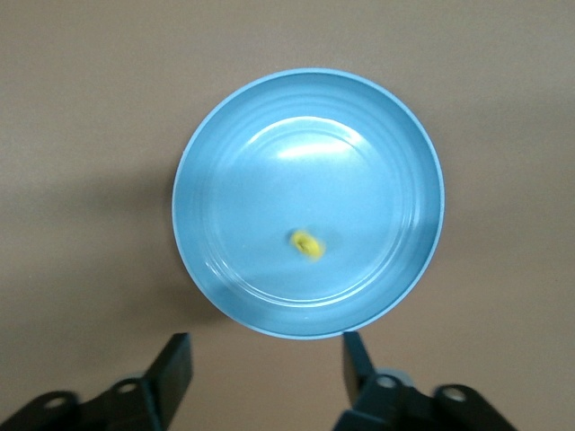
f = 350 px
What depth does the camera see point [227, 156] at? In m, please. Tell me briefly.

From the lens, point [227, 156] is about 0.251 meters away.

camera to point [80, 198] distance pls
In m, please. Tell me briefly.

In camera coordinates, point [80, 198] has a depth of 0.253 meters.

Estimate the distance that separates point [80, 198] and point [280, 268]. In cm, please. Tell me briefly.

Between point [80, 198] and point [280, 268], the distance is 15.7 centimeters.

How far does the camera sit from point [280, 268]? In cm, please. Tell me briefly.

From where the picture was taken, point [280, 268] is about 27.4 centimeters away.

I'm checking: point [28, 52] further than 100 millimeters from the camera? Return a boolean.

True

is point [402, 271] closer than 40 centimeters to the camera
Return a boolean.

True

